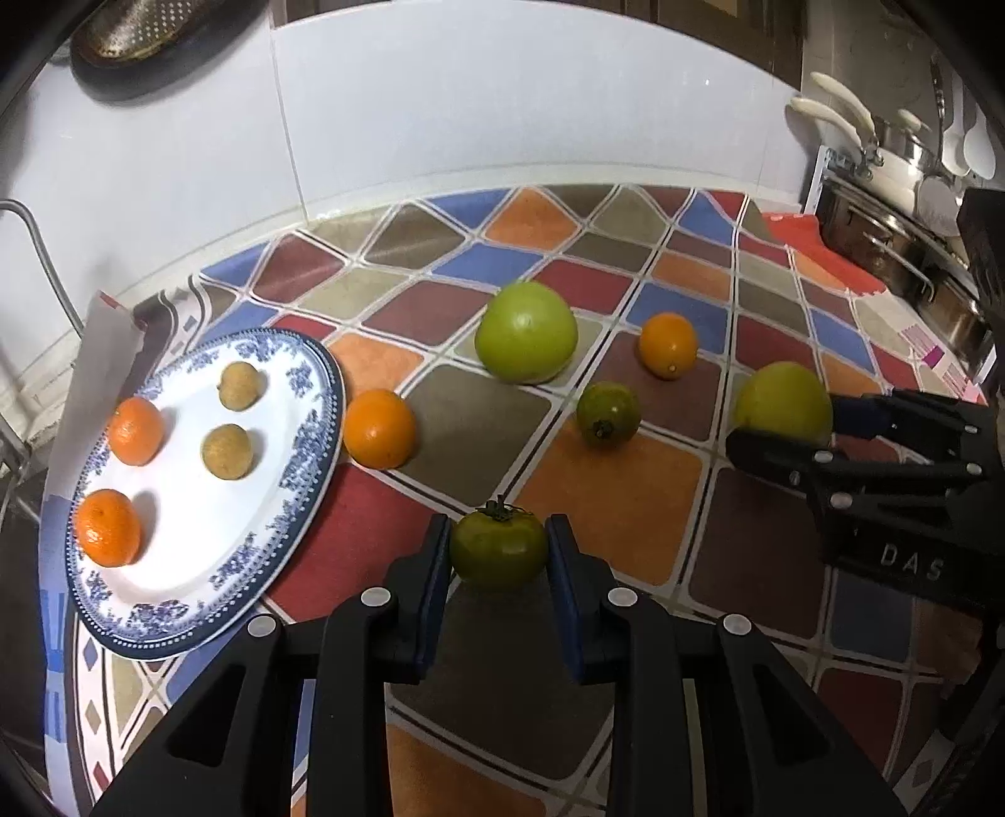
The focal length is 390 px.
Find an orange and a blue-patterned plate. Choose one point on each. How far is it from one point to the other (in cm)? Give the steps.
Orange: pixel (378, 429), depth ≈ 14.9 cm
Blue-patterned plate: pixel (218, 540), depth ≈ 13.5 cm
Offset across the image ≈ 9.3 cm
Depth offset = 14.9 − 13.5 = 1.4 cm
Straight-line distance = √(offset across the image² + depth offset²) = √(9.3² + 1.4²) = 9.4 cm
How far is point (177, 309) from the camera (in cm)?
26.4
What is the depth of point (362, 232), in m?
0.292
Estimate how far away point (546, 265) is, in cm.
28.6
